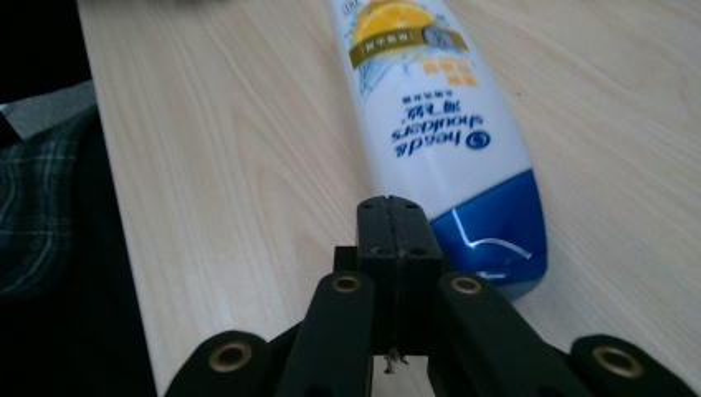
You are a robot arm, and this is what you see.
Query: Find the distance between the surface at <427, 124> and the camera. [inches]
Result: 5.1 in
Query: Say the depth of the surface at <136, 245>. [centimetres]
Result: 16.4 cm
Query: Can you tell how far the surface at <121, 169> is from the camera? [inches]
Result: 7.4 in
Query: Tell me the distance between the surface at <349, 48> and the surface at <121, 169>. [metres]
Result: 0.134 m
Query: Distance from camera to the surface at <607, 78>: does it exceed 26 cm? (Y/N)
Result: N
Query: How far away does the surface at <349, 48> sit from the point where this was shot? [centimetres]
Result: 16.5 cm
